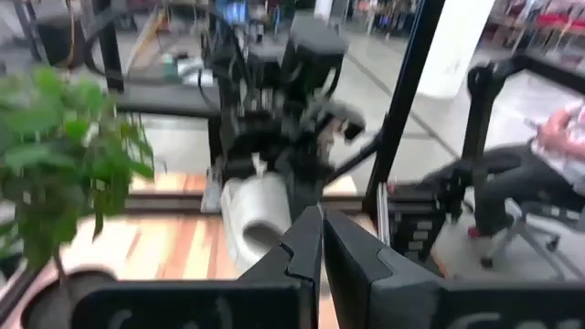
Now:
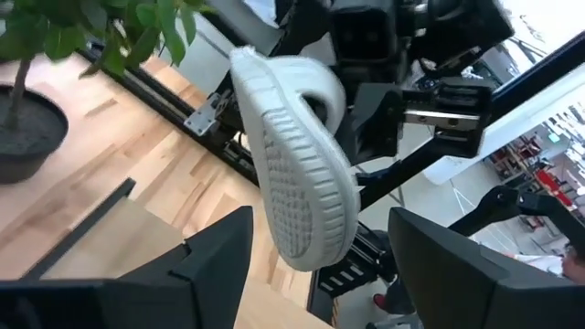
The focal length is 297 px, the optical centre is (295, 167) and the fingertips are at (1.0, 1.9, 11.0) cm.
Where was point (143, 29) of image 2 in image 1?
[110, 177]
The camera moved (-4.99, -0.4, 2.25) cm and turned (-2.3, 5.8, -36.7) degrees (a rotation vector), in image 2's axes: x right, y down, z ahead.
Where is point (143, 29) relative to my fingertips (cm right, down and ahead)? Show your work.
Same point in image 1: (110, 177)
Lens distortion: small
Without the rotation = (110, 177) rotated by (2.3, -5.8, 36.7) degrees = (103, 35)
Shift in x = 103 - 143 = -40 px
Pixels from centre = 103 - 295 = -192 px
Depth = (focal length * move right - pixels from centre * move ahead) / shift = (297 * (-4.99) - (-192) * 2.25) / (-40) = (-1482.03 - (-432)) / (-40) = -1050.03 / (-40) = 26.3 cm
Right of the camera: about -13.7 cm
Down from the camera: about -12.3 cm
Offset = (right, down, depth) - fingertips = (-13.7, -12.3, 26.3) - (1.0, 1.9, 11.0) = (-14.7, -14.2, 15.3) cm
Is that point where the fingertips would close? no
